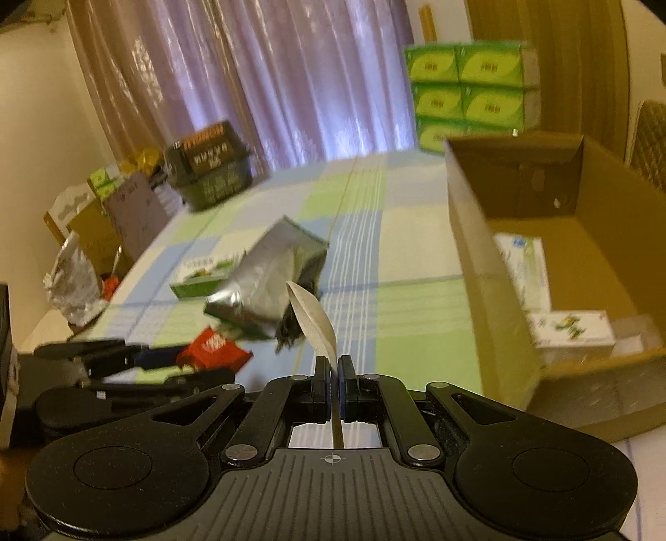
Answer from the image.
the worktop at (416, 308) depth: 31.6 centimetres
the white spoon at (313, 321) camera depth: 15.2 centimetres
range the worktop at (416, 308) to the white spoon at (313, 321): 19.1 centimetres
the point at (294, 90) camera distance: 128.3 centimetres
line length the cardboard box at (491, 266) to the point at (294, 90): 147.8 centimetres
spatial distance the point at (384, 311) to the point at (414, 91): 51.3 centimetres
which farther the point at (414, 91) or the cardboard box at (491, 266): The point at (414, 91)
